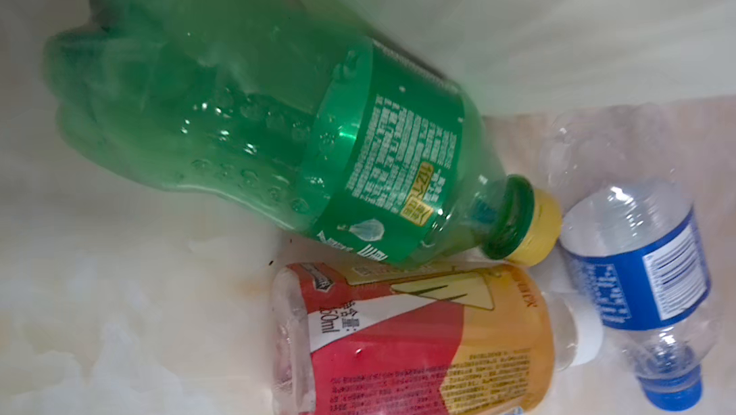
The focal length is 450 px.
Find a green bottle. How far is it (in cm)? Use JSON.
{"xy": [217, 92], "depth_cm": 10.8}
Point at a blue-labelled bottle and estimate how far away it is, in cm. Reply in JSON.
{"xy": [632, 242], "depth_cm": 18.6}
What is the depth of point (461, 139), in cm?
13.4
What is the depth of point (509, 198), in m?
0.169
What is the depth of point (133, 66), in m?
0.102
